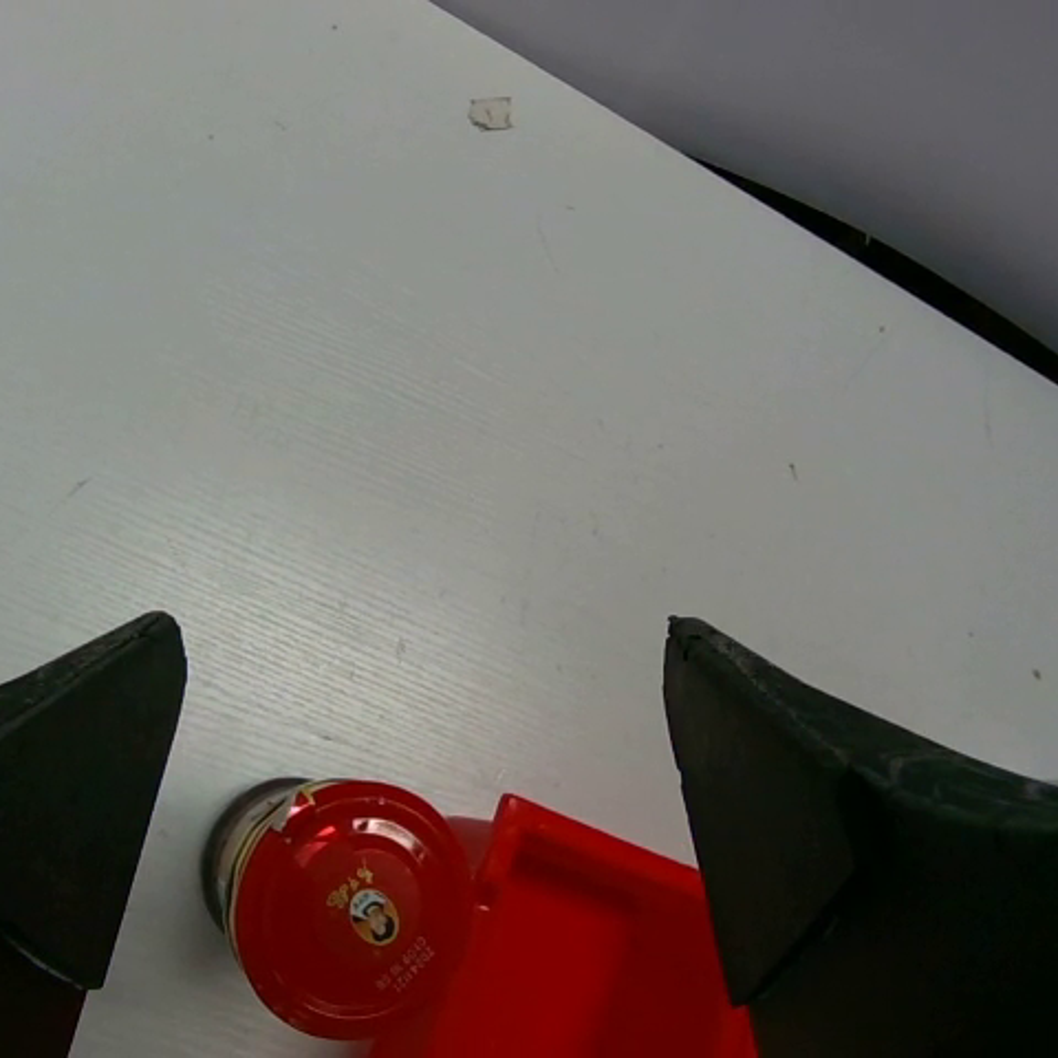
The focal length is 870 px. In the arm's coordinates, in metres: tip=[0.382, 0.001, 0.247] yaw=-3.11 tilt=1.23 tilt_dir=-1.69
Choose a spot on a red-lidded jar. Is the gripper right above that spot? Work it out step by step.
Red-lidded jar: pixel (338, 882)
Where the gripper would land: (228, 743)
Gap right in the image ≈ 0.014 m
Gap up in the image ≈ -0.046 m
Image right, in the arm's axes = (cos(yaw), sin(yaw)) = (cos(-3.11), sin(-3.11)) = (-1.000, -0.032)
Image up, in the arm's axes = (-sin(yaw), cos(yaw)) = (0.032, -1.000)
Move = gap right × image right + gap up × image up = 0.014 × (-1.000, -0.032) + (-0.046) × (0.032, -1.000) = (-0.015, 0.046) m
New position = tip + move = (0.382, 0.001) + (-0.015, 0.046) = (0.367, 0.047) m
Length of the move = √((-0.015)² + 0.046²) = 0.048 m
Lined up (within 0.02 m)? 0.048 ≥ 0.02, so no
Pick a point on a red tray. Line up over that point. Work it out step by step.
Red tray: pixel (591, 953)
Where the gripper would land: (228, 743)
Gap right in the image ≈ 0.166 m
Gap up in the image ≈ -0.087 m
Image right, in the arm's axes = (cos(yaw), sin(yaw)) = (cos(-3.11), sin(-3.11)) = (-1.000, -0.032)
Image up, in the arm's axes = (-sin(yaw), cos(yaw)) = (0.032, -1.000)
Move = gap right × image right + gap up × image up = 0.166 × (-1.000, -0.032) + (-0.087) × (0.032, -1.000) = (-0.169, 0.082) m
New position = tip + move = (0.382, 0.001) + (-0.169, 0.082) = (0.213, 0.083) m
Length of the move = √((-0.169)² + 0.082²) = 0.188 m
Lined up before moving (within 0.02 m)? 0.188 ≥ 0.02, so no
